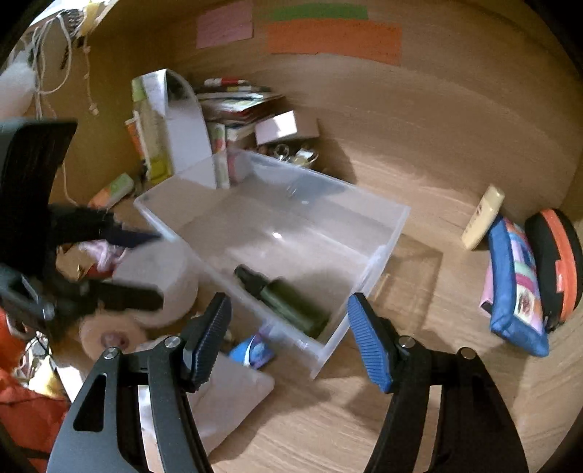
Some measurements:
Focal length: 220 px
I want to know how far the spot at pixel x=265, y=120 is from the camera. Use a full sentence. -> The spot at pixel x=265, y=120 has a depth from the camera of 12.3 inches.
how far apart the spot at pixel x=265, y=239 and the spot at pixel x=262, y=387
Use a full sentence. -> The direct distance between the spot at pixel x=265, y=239 and the spot at pixel x=262, y=387 works out to 6.8 inches.
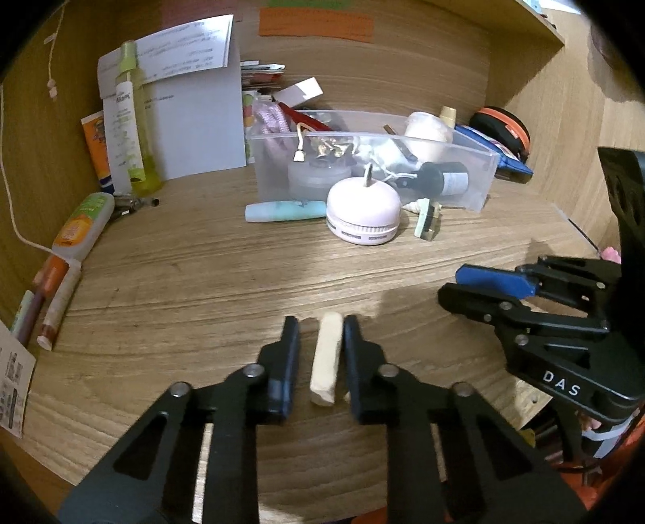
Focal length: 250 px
I want to know how far the spot at pixel x=294, y=168 is from the camera. Use a full sentence. -> The spot at pixel x=294, y=168 has a depth from the camera of 7.9 inches.
how far apart the spot at pixel x=139, y=370 and the spot at pixel x=139, y=136
Use a full sentence. -> The direct distance between the spot at pixel x=139, y=370 and the spot at pixel x=139, y=136 works out to 10.6 inches.
